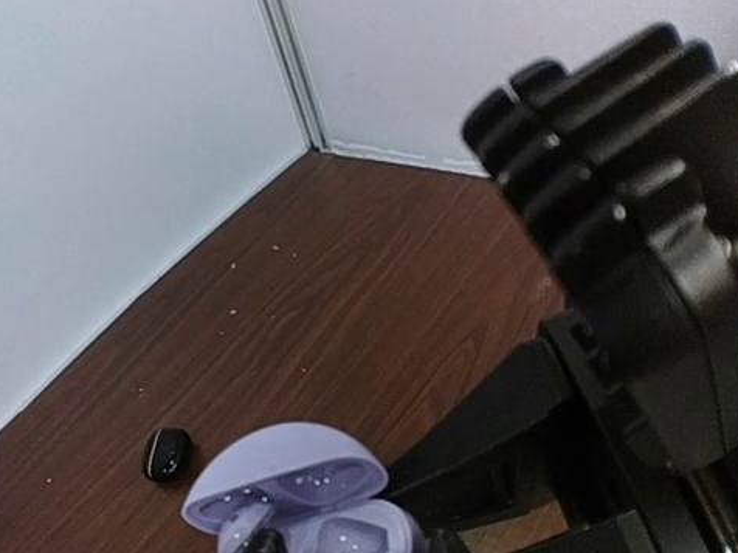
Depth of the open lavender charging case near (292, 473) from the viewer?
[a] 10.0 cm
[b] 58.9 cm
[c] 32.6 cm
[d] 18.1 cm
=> a
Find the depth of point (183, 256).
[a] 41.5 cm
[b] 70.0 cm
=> b
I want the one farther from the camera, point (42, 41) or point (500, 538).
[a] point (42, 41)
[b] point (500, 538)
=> a
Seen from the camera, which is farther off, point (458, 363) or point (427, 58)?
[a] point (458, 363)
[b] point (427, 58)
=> b
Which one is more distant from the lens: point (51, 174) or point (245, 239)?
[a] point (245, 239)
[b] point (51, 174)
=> a
